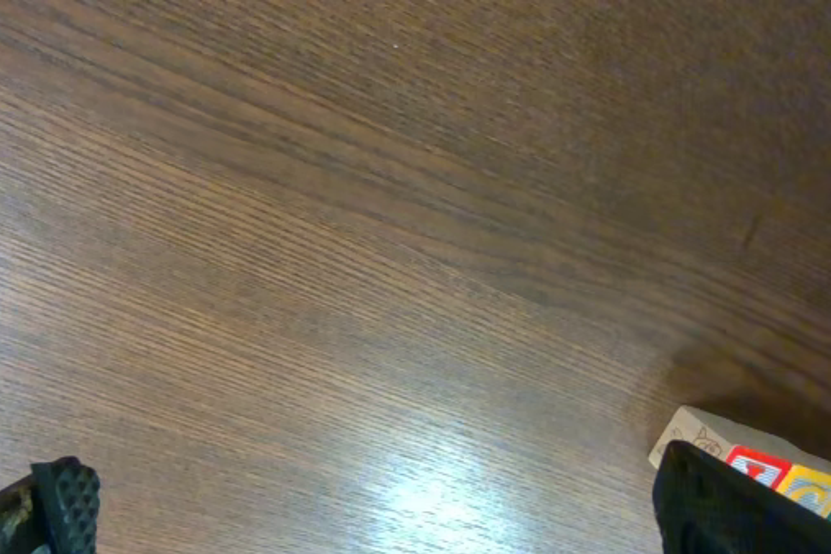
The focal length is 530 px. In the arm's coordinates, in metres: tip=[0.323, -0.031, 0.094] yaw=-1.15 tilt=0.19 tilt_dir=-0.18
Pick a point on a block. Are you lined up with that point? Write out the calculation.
Block: at (808, 485)
Going straight down, the gripper lands at: (326, 303)
Offset right in the picture ≈ 0.191 m
Offset up in the picture ≈ -0.072 m
Picture right, in the arm's axes = (cos(yaw), sin(yaw)) = (cos(-1.15), sin(-1.15)) = (0.408, -0.913)
Picture up, in the arm's axes = (-sin(yaw), cos(yaw)) = (0.913, 0.408)
Move = offset right × picture right + offset up × picture up = 0.191 × (0.408, -0.913) + (-0.072) × (0.913, 0.408) = (0.012, -0.204) m
New position = tip + move = (0.323, -0.031) + (0.012, -0.204) = (0.335, -0.235) m
Distance to move = √(0.012² + (-0.204)²) = 0.204 m
Lined up (within 0.02 m)? 0.204 ≥ 0.02, so no
